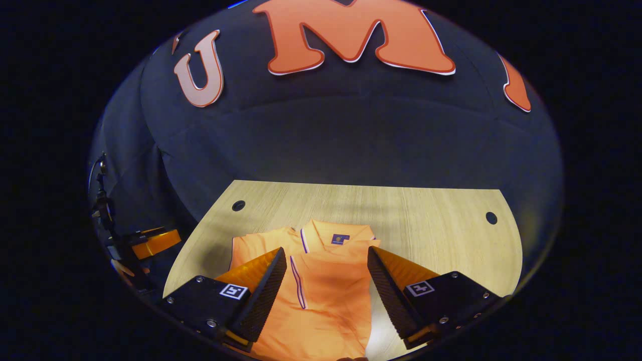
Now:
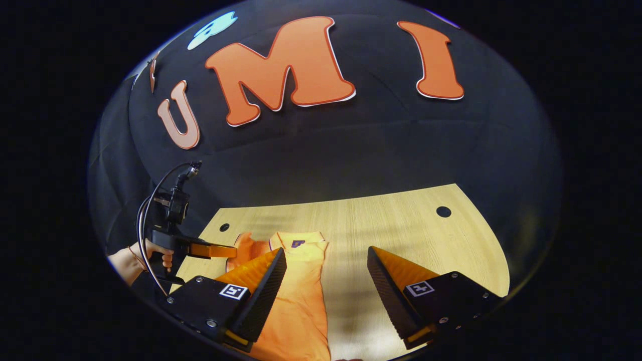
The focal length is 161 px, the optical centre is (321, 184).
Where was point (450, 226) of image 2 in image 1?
[495, 234]
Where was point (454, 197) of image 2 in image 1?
[499, 204]
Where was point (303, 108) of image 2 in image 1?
[388, 67]
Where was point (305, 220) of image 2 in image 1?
[347, 207]
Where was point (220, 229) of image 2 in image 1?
[233, 208]
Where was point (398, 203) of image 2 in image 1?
[451, 202]
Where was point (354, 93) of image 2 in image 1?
[453, 71]
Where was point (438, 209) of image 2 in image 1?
[487, 215]
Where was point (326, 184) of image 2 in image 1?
[382, 167]
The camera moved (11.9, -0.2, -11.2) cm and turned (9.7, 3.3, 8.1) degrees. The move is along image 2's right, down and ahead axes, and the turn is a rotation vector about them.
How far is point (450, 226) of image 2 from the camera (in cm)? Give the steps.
Same point in image 1: (495, 234)
Lens distortion: too large to triangulate
Depth by eye ≈ 33.7 cm
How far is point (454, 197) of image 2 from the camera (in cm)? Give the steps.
Same point in image 1: (499, 204)
Lens distortion: too large to triangulate
Depth by eye ≈ 42.1 cm
